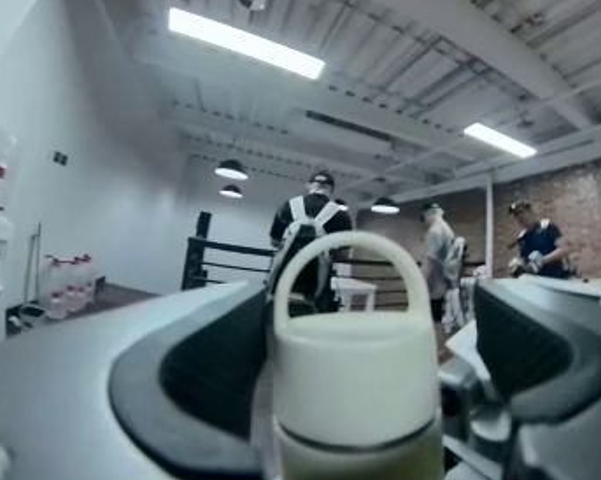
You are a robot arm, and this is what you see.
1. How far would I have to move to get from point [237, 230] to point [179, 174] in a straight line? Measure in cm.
147.6 centimeters
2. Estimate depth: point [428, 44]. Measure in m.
1.586 meters
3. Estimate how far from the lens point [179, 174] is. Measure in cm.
481.1 centimeters
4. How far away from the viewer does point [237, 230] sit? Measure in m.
5.151 meters
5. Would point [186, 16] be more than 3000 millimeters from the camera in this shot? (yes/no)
no
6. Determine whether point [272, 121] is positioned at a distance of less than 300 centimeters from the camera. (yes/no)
no
